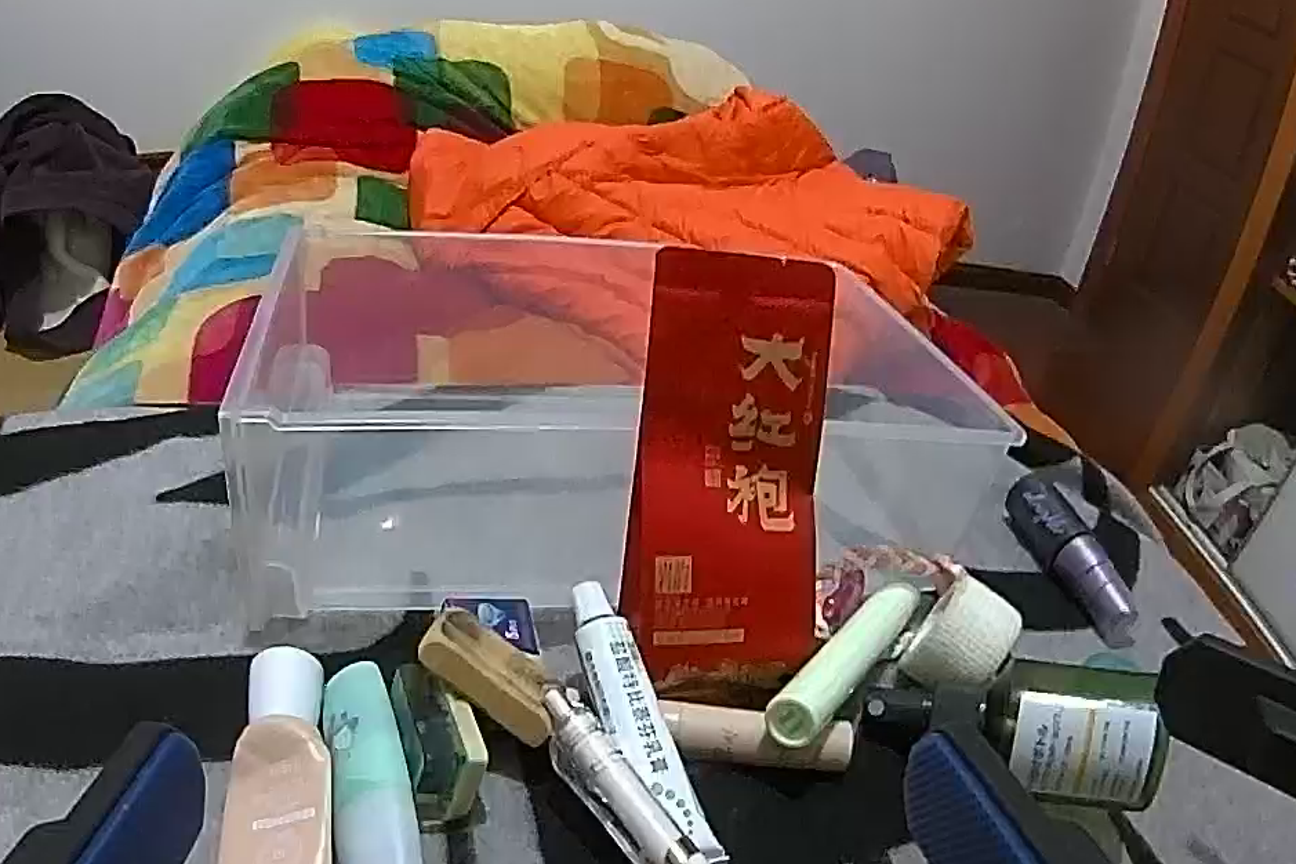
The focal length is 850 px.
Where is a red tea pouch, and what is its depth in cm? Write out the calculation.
Position in the image: (721, 529)
Edges: (715, 677), (737, 255)
Size in the image = √((737 - 715)² + (677 - 255)²) = 423 px
Real size ≈ 11.7 cm
Distance from the camera = focal length · real size / size in the image = 850 · 11.7 / 423 = 23.5 cm
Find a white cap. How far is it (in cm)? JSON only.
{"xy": [283, 672], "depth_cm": 21.3}
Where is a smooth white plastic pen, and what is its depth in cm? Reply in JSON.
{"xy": [583, 754], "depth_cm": 19.7}
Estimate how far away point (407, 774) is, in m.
0.19
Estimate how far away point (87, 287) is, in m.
0.86
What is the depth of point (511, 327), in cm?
37.6
